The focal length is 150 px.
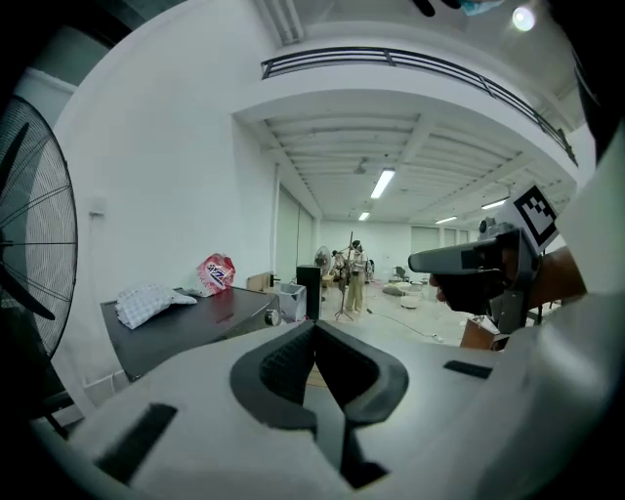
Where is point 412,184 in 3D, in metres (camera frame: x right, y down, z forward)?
(2.270, -1.462, 2.777)

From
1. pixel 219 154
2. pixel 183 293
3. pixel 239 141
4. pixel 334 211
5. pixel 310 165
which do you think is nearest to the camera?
pixel 183 293

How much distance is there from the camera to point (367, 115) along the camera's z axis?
1319mm

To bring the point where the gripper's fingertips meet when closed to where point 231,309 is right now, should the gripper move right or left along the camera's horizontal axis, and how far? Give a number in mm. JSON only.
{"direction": "left", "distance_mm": 294}

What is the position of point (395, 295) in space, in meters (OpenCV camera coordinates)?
(2.516, 1.406, 3.991)

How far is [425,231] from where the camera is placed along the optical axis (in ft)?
18.169

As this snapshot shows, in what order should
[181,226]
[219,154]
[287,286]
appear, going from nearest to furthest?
[181,226]
[219,154]
[287,286]

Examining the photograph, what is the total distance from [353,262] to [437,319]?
7.139 ft

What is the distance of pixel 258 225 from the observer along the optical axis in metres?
1.840

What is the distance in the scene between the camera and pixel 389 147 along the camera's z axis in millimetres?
1829

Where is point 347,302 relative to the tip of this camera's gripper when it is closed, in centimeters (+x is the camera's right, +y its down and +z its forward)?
(77.6, 112.5, 298.3)

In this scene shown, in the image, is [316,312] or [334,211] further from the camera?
[334,211]

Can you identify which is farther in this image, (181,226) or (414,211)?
(414,211)

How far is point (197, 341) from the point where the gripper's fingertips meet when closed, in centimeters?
36.0

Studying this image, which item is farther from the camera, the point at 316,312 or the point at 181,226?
the point at 316,312

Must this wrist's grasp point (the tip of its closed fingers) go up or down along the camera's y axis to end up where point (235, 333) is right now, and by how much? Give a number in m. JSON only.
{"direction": "down", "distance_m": 0.186}

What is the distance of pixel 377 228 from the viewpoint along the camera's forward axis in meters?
5.847

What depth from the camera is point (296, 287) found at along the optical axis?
85.21 inches

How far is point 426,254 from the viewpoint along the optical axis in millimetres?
149

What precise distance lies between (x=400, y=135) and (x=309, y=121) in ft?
4.064

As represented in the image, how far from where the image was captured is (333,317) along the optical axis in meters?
2.776

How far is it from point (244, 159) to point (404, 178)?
117.36 inches

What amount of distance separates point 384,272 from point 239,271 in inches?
220.84

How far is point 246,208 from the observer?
5.165ft

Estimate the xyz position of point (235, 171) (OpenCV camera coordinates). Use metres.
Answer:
(-0.781, -0.803, 1.322)

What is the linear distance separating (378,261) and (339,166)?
172.22 inches

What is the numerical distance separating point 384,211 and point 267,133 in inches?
188.91
